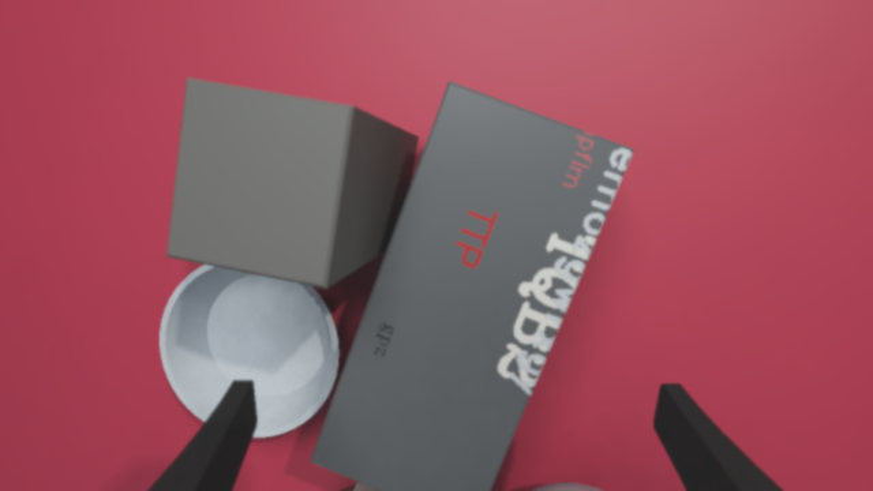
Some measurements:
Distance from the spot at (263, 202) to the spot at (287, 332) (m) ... 0.12
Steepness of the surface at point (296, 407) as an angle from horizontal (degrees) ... 67
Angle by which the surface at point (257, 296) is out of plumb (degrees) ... 90
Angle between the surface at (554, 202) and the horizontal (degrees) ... 0
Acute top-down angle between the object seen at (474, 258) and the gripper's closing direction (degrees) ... 70
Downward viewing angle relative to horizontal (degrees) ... 81
